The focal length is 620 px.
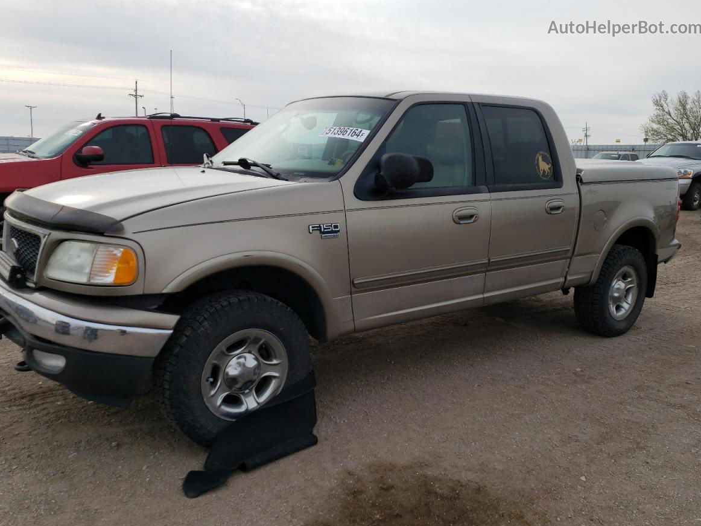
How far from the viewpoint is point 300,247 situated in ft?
11.3

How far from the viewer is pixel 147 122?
8.01m

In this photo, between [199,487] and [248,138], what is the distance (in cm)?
255

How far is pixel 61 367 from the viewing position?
295 cm

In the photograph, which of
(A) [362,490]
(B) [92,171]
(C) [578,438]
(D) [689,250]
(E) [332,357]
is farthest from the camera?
(D) [689,250]

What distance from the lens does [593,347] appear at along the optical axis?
525 centimetres

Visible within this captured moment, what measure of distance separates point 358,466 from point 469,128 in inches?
95.1

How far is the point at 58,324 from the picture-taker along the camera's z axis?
2.90 meters

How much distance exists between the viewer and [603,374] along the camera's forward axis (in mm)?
4629

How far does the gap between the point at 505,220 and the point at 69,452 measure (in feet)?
10.1

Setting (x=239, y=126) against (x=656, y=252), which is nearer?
(x=656, y=252)

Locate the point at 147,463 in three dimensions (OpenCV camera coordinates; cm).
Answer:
(-106, 105, 326)

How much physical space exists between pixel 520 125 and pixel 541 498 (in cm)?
279

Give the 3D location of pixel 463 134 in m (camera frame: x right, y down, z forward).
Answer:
(0.78, -0.89, 4.31)

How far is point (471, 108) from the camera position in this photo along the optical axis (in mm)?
4384

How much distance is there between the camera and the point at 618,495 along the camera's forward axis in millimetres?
3027

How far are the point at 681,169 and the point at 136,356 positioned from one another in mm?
15977

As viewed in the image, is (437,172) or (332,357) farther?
(332,357)

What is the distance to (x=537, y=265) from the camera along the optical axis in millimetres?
4711

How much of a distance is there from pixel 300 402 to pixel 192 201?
1298mm

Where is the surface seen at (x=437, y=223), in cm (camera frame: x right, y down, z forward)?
(56, -25, 400)

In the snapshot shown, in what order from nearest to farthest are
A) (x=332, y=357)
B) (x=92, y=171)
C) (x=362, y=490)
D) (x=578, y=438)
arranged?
(x=362, y=490) → (x=578, y=438) → (x=332, y=357) → (x=92, y=171)

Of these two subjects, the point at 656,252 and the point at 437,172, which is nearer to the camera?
the point at 437,172
